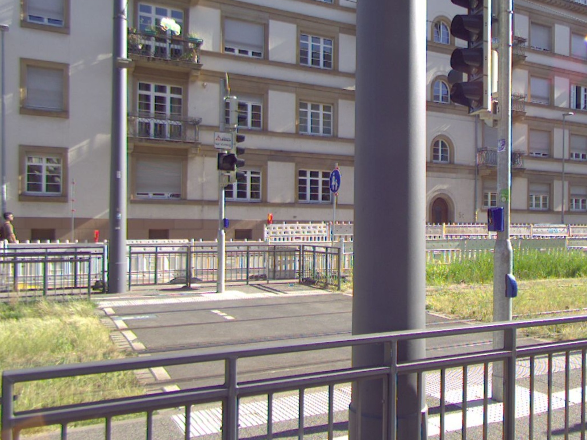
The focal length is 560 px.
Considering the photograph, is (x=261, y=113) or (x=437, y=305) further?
(x=261, y=113)

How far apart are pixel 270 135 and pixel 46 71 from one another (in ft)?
30.2

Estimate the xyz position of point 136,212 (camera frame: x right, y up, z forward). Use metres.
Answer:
(-6.37, 0.31, 24.14)

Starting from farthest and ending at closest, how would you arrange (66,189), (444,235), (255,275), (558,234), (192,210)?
(192,210) > (66,189) > (558,234) > (444,235) > (255,275)

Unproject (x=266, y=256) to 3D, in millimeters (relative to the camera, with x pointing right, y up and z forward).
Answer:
(-642, -896, 14219)

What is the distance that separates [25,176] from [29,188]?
43 cm

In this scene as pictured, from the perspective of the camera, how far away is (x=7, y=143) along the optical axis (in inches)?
881

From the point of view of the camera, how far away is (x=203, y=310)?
959cm

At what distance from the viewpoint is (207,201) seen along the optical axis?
25316 millimetres

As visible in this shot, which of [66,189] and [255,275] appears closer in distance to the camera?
[255,275]

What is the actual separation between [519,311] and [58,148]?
1942 cm

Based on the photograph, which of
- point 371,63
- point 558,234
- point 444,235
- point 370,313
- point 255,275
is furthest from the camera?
point 558,234

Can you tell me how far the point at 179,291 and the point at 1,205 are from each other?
1315 cm

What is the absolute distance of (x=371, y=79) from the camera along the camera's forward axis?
2452mm

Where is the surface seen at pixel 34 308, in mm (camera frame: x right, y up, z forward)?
(-4212, -1392, 9841)

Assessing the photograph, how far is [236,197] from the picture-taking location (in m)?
25.7

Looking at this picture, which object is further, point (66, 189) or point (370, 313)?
point (66, 189)

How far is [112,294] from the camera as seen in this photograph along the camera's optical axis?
11507mm

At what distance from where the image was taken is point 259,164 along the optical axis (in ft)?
86.3

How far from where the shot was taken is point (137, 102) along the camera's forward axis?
2465cm

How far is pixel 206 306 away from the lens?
9.90 m

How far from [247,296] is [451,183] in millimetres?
21470

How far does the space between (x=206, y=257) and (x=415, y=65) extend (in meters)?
13.5
